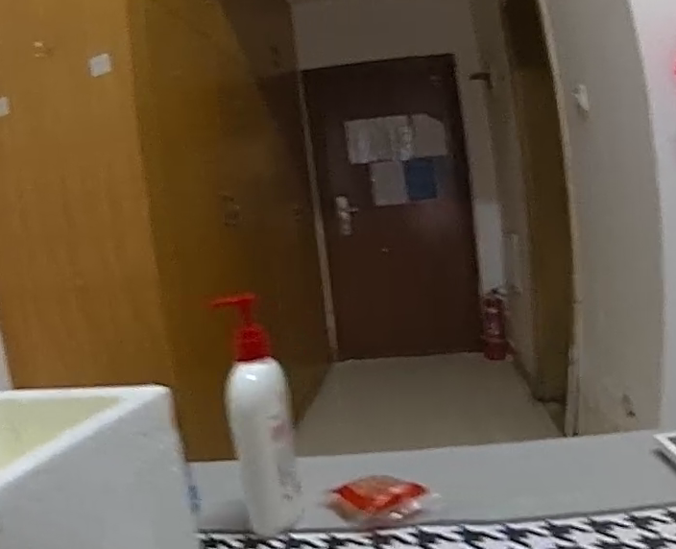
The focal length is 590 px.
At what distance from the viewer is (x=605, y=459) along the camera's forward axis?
1.712 ft

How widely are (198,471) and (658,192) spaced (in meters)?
1.189

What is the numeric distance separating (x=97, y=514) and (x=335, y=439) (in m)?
2.491

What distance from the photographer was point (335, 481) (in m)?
0.551

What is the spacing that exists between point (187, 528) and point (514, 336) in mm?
3385

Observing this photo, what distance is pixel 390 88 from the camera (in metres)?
3.879

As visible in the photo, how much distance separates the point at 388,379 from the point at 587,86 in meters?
2.324

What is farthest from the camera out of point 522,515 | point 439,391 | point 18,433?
point 439,391

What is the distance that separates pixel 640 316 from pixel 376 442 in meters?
1.470

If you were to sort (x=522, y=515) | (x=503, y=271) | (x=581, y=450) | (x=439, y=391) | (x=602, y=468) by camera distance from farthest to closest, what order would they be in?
(x=503, y=271), (x=439, y=391), (x=581, y=450), (x=602, y=468), (x=522, y=515)

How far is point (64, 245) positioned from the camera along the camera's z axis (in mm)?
1553

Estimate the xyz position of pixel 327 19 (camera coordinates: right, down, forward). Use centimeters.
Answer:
(-4.8, -181.9, 389.2)

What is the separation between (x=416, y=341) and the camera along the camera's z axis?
158.44 inches

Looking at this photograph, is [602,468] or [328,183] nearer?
[602,468]

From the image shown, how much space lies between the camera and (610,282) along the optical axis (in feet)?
5.460

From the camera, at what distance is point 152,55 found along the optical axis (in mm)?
1601

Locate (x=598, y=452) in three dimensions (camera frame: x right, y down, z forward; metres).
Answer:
(0.269, 0.170, 0.539)

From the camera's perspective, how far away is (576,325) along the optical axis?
2.095 m

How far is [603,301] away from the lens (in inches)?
68.40

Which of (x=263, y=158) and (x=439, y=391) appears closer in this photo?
(x=263, y=158)

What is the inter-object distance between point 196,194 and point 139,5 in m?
0.652

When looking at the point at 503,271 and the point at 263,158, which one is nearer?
the point at 263,158

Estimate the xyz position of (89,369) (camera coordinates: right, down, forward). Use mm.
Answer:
(-721, 259, 1587)
